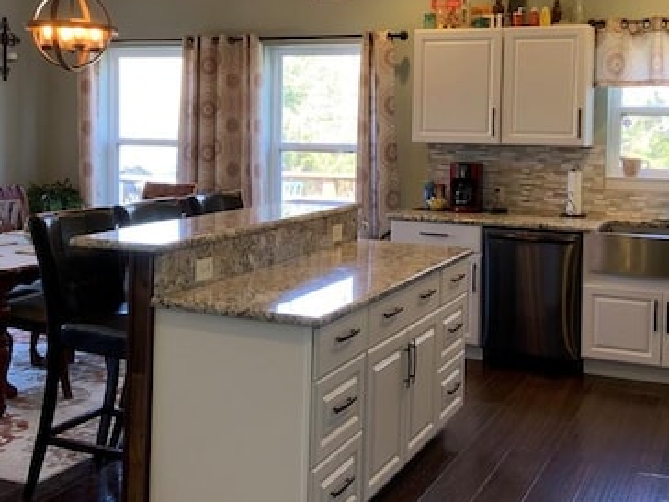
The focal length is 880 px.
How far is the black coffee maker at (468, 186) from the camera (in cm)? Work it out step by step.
Opposite edges: (466, 161), (466, 211)
Actual span ~ 32.2 cm
Span in the image = 211 - 161 = 50 px
Distance = focal length * actual span / span in the image = 880 * 32.2 / 50 = 566.7 cm
